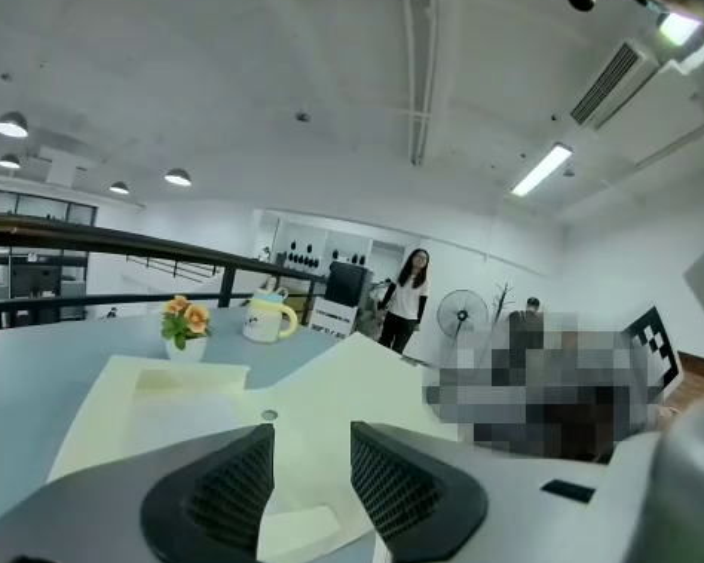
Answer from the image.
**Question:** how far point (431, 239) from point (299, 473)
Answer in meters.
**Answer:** approx 3.983 meters

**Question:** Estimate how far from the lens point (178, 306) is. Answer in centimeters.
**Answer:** It's roughly 35.9 centimeters from the lens.

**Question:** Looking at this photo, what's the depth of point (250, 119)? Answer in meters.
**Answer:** Depth: 3.176 meters.

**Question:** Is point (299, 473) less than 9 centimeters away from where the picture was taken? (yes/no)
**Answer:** no

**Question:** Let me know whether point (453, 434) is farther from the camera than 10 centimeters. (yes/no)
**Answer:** yes

